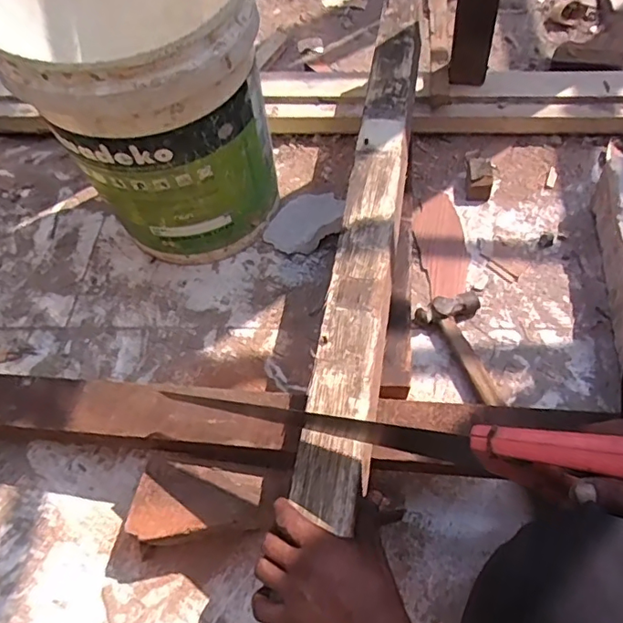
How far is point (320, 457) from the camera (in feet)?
1.747

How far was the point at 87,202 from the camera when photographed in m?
0.978

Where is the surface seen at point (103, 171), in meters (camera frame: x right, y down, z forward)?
(-0.261, -0.178, 0.720)

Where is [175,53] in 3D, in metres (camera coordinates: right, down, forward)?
(-0.138, -0.268, 0.577)

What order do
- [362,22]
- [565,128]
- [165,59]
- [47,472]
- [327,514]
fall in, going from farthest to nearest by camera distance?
[362,22]
[565,128]
[47,472]
[165,59]
[327,514]

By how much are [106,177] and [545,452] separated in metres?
0.627

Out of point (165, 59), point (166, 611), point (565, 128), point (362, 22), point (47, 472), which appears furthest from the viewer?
point (362, 22)

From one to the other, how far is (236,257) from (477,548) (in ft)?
1.830

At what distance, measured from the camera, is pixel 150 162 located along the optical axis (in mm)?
687

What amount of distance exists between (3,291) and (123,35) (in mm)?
435

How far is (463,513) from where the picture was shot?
2.103 ft

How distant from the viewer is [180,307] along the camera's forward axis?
0.850 m

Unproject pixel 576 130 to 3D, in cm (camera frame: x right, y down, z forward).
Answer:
(47.4, -32.3, 90.3)

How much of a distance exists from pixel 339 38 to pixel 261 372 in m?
0.878

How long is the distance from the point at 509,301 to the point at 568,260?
0.125 metres

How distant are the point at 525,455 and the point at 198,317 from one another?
57.7cm

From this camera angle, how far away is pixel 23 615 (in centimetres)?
66.3

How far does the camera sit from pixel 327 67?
1156mm

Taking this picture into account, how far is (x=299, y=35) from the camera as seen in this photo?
1220 mm

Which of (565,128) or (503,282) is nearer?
(503,282)

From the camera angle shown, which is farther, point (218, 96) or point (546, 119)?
point (546, 119)

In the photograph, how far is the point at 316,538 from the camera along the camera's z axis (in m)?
0.468

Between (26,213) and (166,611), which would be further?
(26,213)
